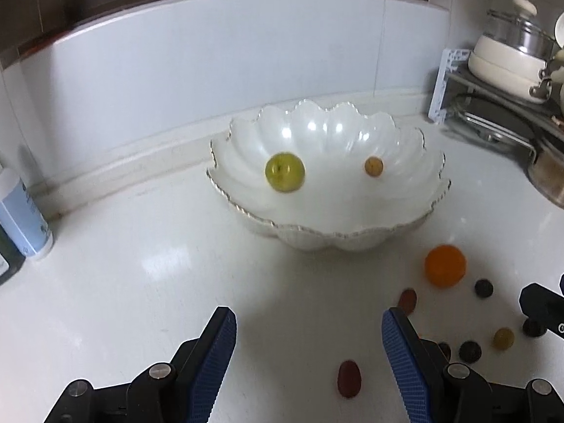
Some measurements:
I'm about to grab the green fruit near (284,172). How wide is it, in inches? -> roughly 1.9in
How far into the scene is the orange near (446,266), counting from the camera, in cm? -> Somewhere near 28.0cm.
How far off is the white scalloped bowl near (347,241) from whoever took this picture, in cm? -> Maybe 26.3cm.
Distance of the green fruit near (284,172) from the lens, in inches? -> Its depth is about 13.7in.
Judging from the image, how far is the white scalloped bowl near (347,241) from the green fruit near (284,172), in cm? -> roughly 13.2cm
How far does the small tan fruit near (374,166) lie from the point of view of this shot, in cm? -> Maybe 39.5cm.
